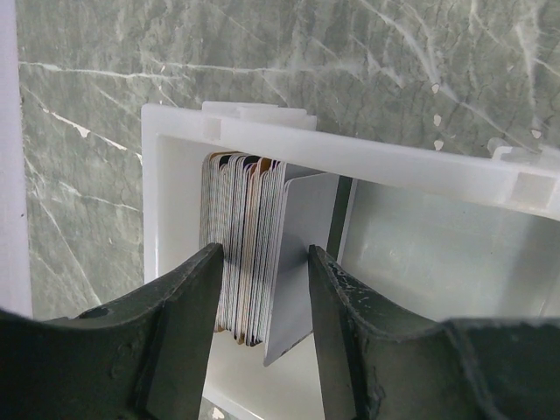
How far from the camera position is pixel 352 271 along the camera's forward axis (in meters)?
0.187

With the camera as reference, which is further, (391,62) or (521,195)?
(391,62)

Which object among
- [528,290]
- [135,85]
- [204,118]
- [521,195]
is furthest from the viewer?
[135,85]

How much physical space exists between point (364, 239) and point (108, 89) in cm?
20.9

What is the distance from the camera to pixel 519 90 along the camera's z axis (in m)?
0.133

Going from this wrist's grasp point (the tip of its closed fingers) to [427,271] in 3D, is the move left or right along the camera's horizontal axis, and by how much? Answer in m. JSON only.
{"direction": "right", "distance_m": 0.071}

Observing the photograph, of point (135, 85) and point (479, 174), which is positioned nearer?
point (479, 174)

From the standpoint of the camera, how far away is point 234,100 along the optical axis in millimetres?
197

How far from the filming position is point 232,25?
0.613 ft

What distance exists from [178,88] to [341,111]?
0.110 metres

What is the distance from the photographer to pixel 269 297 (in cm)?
14.1

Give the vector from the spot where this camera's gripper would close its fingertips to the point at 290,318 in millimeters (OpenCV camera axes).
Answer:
(4, 29, 5)

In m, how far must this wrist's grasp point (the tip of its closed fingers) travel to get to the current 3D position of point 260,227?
0.020

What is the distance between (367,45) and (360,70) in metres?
0.011

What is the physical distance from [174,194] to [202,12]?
117 millimetres

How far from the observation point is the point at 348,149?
0.095m

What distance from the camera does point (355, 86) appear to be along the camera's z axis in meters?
0.163

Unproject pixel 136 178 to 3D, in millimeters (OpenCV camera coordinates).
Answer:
(-106, -26, 255)

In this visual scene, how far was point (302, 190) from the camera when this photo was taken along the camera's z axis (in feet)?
0.438

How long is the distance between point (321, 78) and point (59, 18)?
8.64 inches

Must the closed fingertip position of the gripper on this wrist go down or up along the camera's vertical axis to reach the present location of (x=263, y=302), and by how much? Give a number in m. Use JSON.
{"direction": "down", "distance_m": 0.019}

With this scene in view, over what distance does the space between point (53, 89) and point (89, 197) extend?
0.092 meters

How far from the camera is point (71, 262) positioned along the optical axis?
1.088 ft

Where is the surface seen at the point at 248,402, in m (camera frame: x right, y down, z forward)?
(-0.013, 0.079, 0.141)

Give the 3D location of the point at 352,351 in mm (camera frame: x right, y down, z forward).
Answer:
(14, 27, 66)

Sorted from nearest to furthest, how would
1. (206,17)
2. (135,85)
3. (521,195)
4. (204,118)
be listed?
(521,195) → (204,118) → (206,17) → (135,85)

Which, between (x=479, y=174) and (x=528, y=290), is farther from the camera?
(x=528, y=290)
